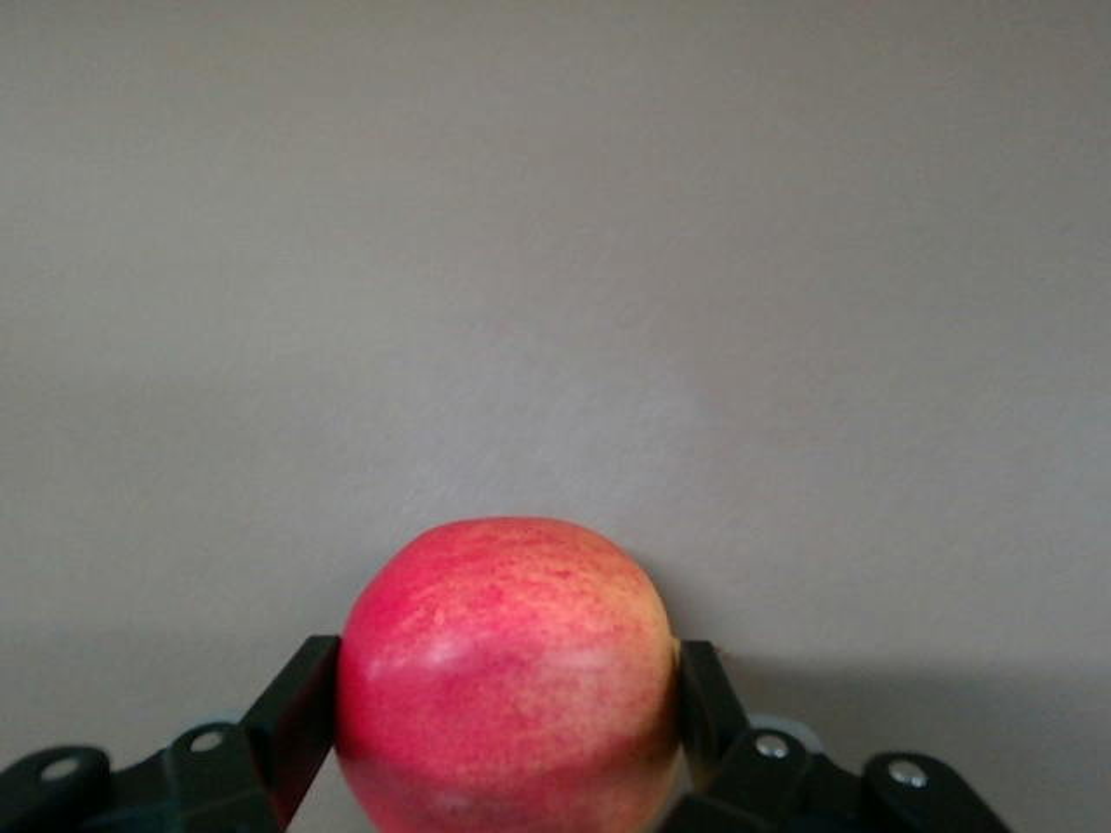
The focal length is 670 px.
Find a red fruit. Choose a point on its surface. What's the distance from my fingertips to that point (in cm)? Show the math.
Where the fingertips would meet: pixel (515, 663), depth ~ 16.4 cm
Red fruit: pixel (507, 695), depth ~ 12.3 cm
Ahead = object depth - fingertip depth = 12.3 - 16.4 = -4.1 cm
Right of the fingertips ~ 0.1 cm
Down from the fingertips ~ -0.9 cm
Distance = sqrt(ahead**2 + right**2 + down**2) = sqrt((-4.1)**2 + 0.1**2 + (-0.9)**2) = 4.2 cm
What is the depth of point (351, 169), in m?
0.244
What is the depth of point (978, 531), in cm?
18.4
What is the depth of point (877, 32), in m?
0.223
